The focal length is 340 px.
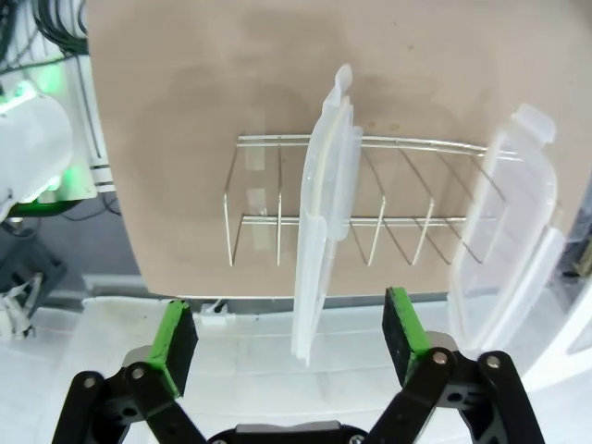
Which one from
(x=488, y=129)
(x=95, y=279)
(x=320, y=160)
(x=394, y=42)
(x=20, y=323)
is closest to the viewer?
(x=320, y=160)

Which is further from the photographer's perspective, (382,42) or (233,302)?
(233,302)

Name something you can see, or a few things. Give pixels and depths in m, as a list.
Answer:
- rack [397, 223]: 0.357 m

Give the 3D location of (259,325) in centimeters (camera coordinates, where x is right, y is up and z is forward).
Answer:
(-17.7, -47.0, 157.9)

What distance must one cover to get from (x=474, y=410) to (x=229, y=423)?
1320 mm

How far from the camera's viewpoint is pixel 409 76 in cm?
27.0

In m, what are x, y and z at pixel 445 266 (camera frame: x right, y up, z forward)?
(0.192, -0.050, 0.402)

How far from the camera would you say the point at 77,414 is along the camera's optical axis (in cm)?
7.0

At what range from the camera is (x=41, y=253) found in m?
1.42

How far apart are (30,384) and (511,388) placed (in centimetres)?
186.3

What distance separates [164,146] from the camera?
299mm

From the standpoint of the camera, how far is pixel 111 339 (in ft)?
4.42

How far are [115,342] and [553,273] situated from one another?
1694 millimetres

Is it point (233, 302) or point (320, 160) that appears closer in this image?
point (320, 160)

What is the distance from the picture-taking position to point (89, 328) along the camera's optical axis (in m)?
1.39

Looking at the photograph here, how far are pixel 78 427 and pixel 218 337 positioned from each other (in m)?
1.55

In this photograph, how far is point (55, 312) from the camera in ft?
5.14

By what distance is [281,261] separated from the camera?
0.38 metres
